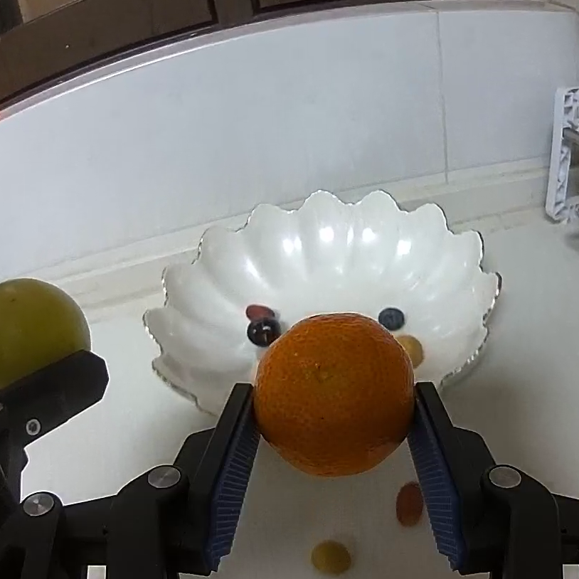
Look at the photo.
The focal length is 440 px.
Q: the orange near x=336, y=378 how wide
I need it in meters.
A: 0.040m.
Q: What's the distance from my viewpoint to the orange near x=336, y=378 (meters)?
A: 0.103m.
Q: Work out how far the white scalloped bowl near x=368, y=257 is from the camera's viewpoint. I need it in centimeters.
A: 44.2cm.
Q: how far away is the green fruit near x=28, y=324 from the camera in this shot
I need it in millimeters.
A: 117mm.
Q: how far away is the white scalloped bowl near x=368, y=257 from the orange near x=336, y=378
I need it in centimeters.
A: 34.4cm.
